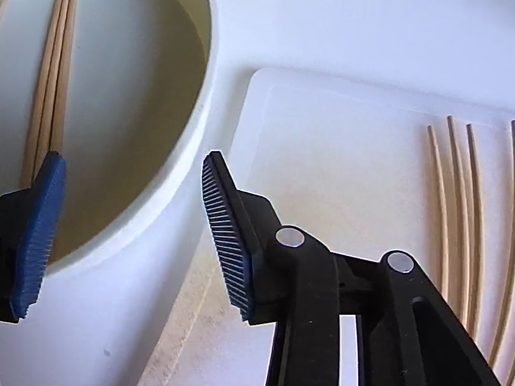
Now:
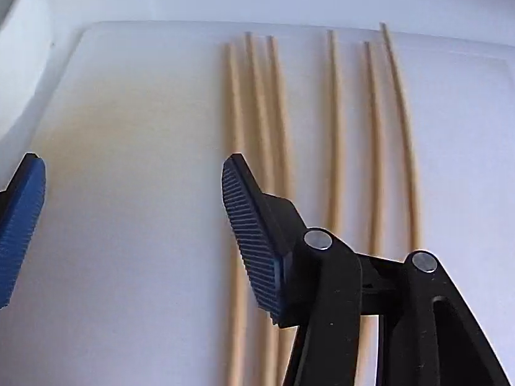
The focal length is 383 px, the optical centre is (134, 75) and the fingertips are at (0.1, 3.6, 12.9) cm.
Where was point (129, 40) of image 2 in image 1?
[314, 100]
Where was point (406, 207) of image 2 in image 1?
out of view
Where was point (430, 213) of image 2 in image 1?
out of view
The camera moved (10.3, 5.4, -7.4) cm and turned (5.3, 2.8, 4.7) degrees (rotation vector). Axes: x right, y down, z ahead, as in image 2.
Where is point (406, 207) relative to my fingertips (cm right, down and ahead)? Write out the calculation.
In image 1: out of view, so can't triangulate
Depth by eye ≈ 15.4 cm
Right of the camera ≈ 14.3 cm
Down from the camera ≈ 6.9 cm
From the fingertips = (right, down, depth) − fingertips = (14.3, 6.9, 15.4) − (0.1, 3.6, 12.9) = (14.2, 3.3, 2.5) cm
If I closed now, would that point be between the fingertips? no
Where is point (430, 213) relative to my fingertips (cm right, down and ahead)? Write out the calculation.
In image 1: out of view, so can't triangulate
Depth by eye ≈ 14.6 cm
Right of the camera ≈ 15.6 cm
Down from the camera ≈ 7.2 cm
From the fingertips = (right, down, depth) − fingertips = (15.6, 7.2, 14.6) − (0.1, 3.6, 12.9) = (15.5, 3.6, 1.7) cm
If I closed now, would that point be between the fingertips? no
